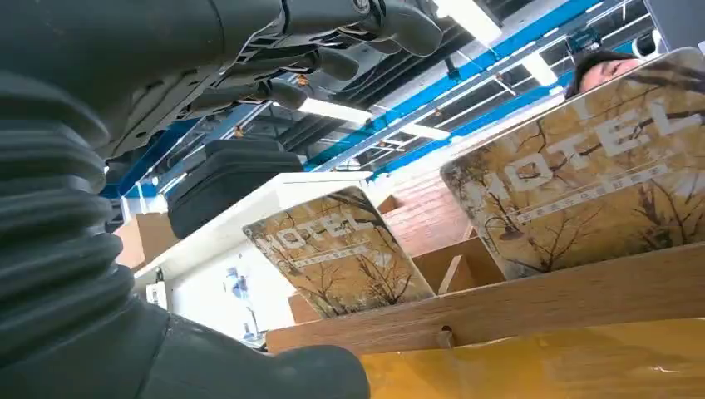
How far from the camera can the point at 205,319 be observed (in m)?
1.041

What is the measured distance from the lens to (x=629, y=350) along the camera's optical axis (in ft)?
0.273

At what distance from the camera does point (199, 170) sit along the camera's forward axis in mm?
719

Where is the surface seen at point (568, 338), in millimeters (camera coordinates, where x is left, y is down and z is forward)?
(-53, 34, 91)

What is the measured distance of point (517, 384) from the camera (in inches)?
3.82

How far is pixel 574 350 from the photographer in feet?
0.295

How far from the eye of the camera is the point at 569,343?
91 mm

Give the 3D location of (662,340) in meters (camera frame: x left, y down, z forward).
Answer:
(-0.068, 0.030, 0.080)

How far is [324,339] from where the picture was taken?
0.145m

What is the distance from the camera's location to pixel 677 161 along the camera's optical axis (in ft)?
0.242

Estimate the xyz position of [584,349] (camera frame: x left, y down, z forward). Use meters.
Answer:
(-0.056, 0.036, 0.089)

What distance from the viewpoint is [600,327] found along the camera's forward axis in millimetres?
87
